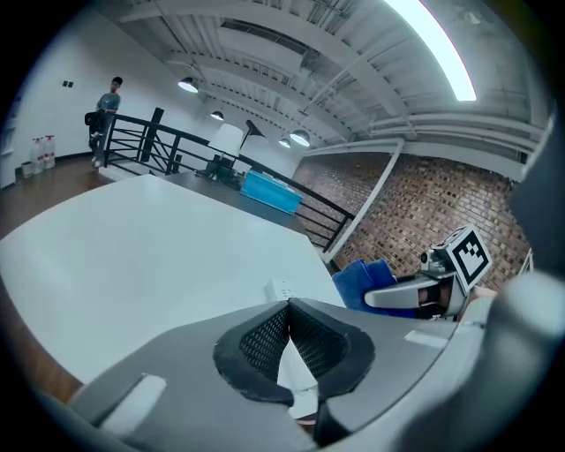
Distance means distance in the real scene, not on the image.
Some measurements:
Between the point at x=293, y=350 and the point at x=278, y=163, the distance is 502.8cm.
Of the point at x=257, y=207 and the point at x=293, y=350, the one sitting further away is the point at x=257, y=207.
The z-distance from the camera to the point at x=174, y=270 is 18.7cm.
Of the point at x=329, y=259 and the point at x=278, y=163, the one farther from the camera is the point at x=278, y=163.
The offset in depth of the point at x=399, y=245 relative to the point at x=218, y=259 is 104.0cm.
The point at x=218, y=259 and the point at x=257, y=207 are 47.3cm apart.
